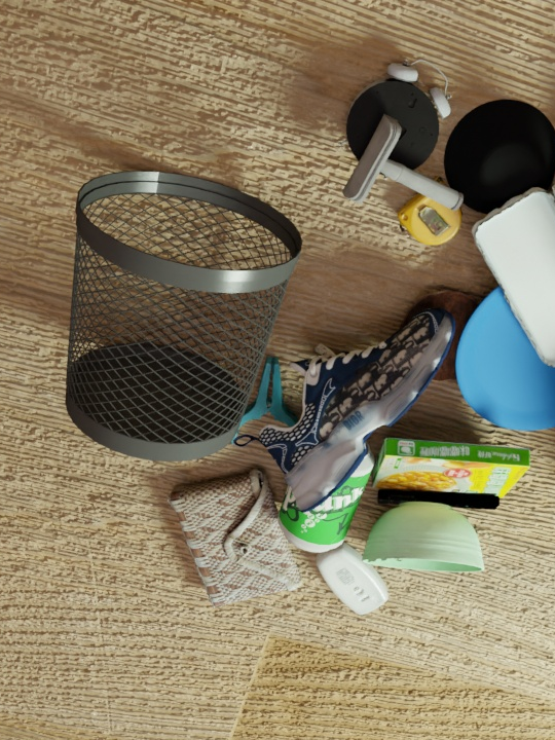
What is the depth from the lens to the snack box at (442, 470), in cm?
112.1
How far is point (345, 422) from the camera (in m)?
0.98
